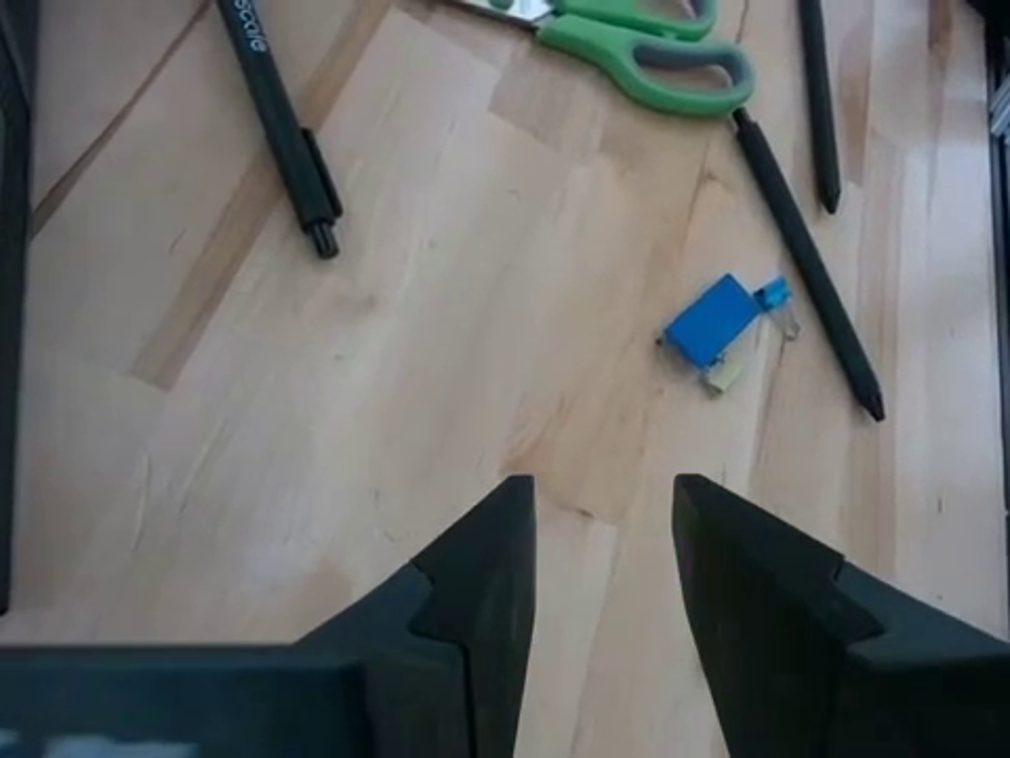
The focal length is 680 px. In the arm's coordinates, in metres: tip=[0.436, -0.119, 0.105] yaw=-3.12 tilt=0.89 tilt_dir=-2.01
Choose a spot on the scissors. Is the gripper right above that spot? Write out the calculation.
Scissors: pixel (644, 49)
Going straight down, the gripper lands at: (421, 577)
Gap right in the image ≈ 0.069 m
Gap up in the image ≈ 0.211 m
Image right, in the arm's axes = (cos(yaw), sin(yaw)) = (cos(-3.12), sin(-3.12)) = (-1.000, -0.022)
Image up, in the arm's axes = (-sin(yaw), cos(yaw)) = (0.022, -1.000)
Move = gap right * image right + gap up * image up = 0.069 * (-1.000, -0.022) + 0.211 * (0.022, -1.000) = (-0.064, -0.213) m
New position = tip + move = (0.436, -0.119) + (-0.064, -0.213) = (0.372, -0.332) m
Length of the move = sqrt((-0.064)^2 + (-0.213)^2) = 0.222 m
Lined up (within 0.02 m)? 0.222 >= 0.02, so no
